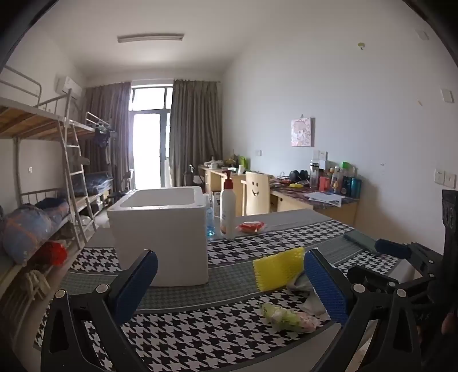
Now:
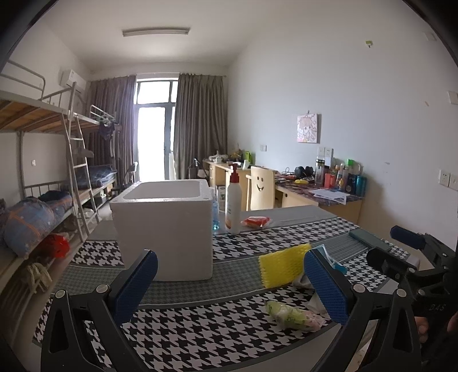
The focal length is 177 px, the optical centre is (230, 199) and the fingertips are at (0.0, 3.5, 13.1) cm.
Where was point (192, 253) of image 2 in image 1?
[187, 259]
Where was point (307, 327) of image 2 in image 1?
[302, 329]
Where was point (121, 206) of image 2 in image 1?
[118, 214]
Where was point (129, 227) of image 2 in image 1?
[125, 233]
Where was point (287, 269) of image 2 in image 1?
[281, 273]
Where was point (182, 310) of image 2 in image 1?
[179, 314]
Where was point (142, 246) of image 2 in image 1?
[141, 249]
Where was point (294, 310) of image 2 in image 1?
[289, 312]
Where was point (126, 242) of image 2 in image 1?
[124, 248]
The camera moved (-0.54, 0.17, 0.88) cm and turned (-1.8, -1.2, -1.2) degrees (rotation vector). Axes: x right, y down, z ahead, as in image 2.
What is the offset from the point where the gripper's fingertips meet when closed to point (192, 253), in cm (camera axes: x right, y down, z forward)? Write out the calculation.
Same point in image 1: (187, 259)
Lens distortion: small
With the camera's turn undone = (187, 259) rotated by (1.8, 1.2, 1.2) degrees = (190, 252)
Disparity in x = 190 - 192 = -2 px, too small to triangulate
Depth ≈ 28.7 cm
Right of the camera ≈ -6.5 cm
Down from the camera ≈ 9.3 cm
From the fingertips = (right, down, depth) - fingertips = (-6.5, 9.3, 28.7) - (0.0, 3.5, 13.1) = (-6.5, 5.8, 15.6) cm
Between the fingers? no
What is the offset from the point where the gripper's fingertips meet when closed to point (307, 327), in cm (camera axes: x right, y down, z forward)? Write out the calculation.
Same point in image 1: (302, 329)
Lens distortion: too large to triangulate
Depth ≈ 18.3 cm
Right of the camera ≈ 11.0 cm
Down from the camera ≈ 18.2 cm
From the fingertips = (right, down, depth) - fingertips = (11.0, 18.2, 18.3) - (0.0, 3.5, 13.1) = (11.0, 14.7, 5.2) cm
Between the fingers? no
